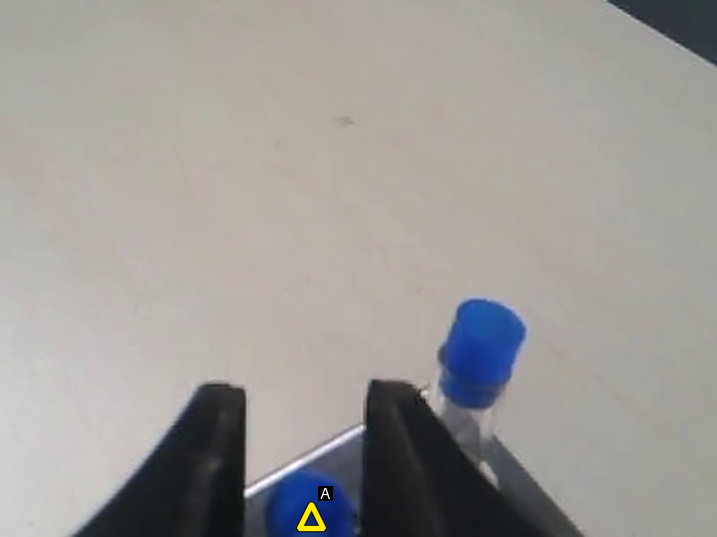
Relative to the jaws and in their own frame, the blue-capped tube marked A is 0.0cm to the right, 0.6cm down and 0.7cm back.
